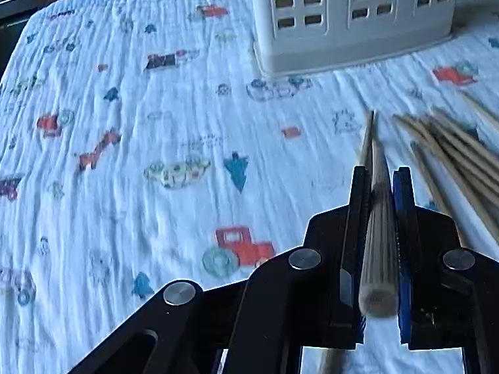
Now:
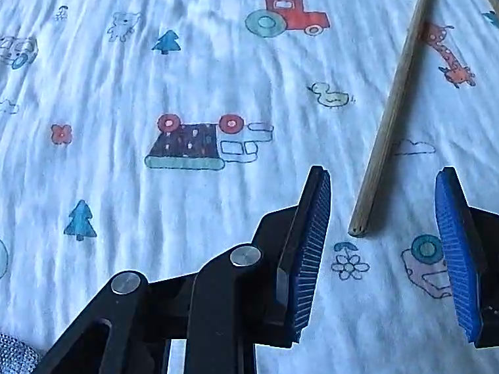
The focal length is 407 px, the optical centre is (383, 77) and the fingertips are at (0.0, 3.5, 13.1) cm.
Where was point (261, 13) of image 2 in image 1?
[215, 250]
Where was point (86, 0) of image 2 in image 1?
[61, 234]
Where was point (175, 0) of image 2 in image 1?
[138, 235]
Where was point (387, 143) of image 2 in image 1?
[336, 371]
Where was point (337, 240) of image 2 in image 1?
out of view
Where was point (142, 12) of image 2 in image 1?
[113, 250]
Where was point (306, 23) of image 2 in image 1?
[255, 258]
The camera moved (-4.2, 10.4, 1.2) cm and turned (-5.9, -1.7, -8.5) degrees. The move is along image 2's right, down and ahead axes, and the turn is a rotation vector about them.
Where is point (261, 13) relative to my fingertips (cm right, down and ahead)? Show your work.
Same point in image 1: (215, 250)
Lens distortion: too large to triangulate
Depth by eye ≈ 22.2 cm
Right of the camera ≈ -6.9 cm
Down from the camera ≈ -3.6 cm
From the fingertips = (right, down, depth) - fingertips = (-6.9, -3.6, 22.2) - (0.0, 3.5, 13.1) = (-6.9, -7.1, 9.1) cm
Would the fingertips close on that exact spot? no
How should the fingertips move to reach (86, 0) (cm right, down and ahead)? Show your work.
Same point in image 1: (61, 234)
Lens distortion: too large to triangulate
Depth by eye ≈ 20.6 cm
Right of the camera ≈ -19.1 cm
Down from the camera ≈ -4.9 cm
From the fingertips = (right, down, depth) - fingertips = (-19.1, -4.9, 20.6) - (0.0, 3.5, 13.1) = (-19.1, -8.4, 7.5) cm
Would the fingertips close on that exact spot? no
